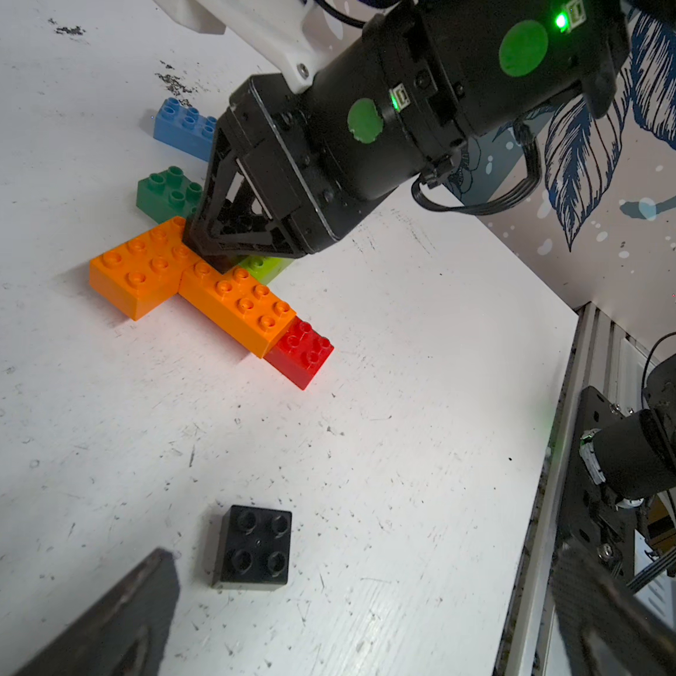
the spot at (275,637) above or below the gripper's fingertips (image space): below
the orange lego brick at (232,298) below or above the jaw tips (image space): above
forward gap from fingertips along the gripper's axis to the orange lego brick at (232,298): 0.16 meters
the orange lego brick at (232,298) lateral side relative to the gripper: left
